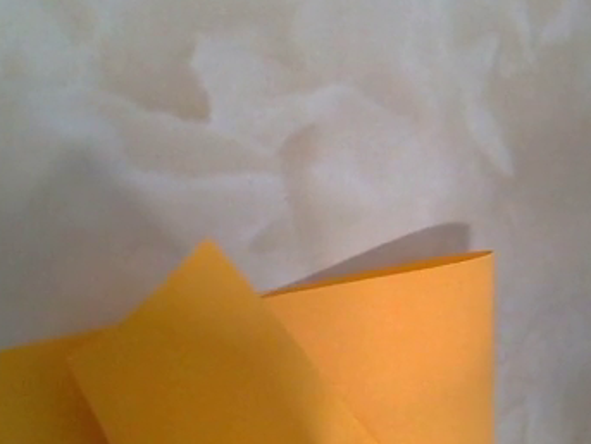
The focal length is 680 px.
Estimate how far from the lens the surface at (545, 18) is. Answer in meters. About 0.138 m
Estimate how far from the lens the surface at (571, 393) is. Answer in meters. About 0.150 m
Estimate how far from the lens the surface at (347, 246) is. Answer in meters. About 0.100 m
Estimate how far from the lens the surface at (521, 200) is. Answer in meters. About 0.133 m
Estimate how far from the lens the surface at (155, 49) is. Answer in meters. About 0.079 m
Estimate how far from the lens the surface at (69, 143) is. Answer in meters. About 0.072 m
